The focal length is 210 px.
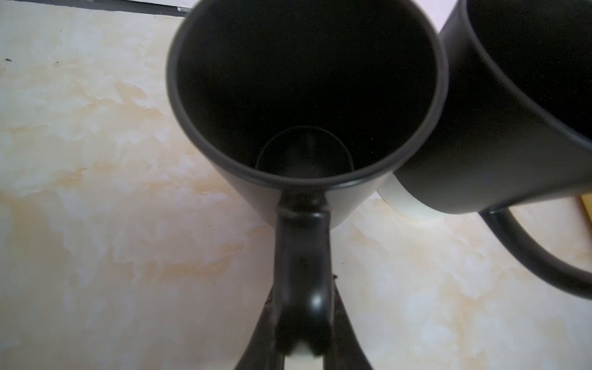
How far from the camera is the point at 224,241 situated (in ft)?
0.43

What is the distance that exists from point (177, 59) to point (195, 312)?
12.1cm

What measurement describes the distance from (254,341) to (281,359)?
0.01 m

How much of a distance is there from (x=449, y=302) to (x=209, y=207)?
0.17 metres

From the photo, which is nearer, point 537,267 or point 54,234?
point 537,267

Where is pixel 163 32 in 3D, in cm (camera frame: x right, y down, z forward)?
(-13.0, -12.7, 19.6)

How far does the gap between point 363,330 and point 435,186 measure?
0.288 ft

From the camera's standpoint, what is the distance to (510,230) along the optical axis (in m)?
0.11

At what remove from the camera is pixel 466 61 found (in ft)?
0.23

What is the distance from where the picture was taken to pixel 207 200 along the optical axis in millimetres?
141

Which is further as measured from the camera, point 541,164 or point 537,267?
point 537,267

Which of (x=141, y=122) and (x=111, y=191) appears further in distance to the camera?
(x=141, y=122)

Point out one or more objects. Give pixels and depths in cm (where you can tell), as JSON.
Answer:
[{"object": "black mug", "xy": [304, 80]}, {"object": "table", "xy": [96, 160], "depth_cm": 14.4}]

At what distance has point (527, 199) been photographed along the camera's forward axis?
0.09 meters

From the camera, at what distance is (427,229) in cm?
14.9

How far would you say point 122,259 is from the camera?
0.12 metres

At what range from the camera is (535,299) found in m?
0.14

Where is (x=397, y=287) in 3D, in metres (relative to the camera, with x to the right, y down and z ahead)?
(0.063, 0.067, 0.133)
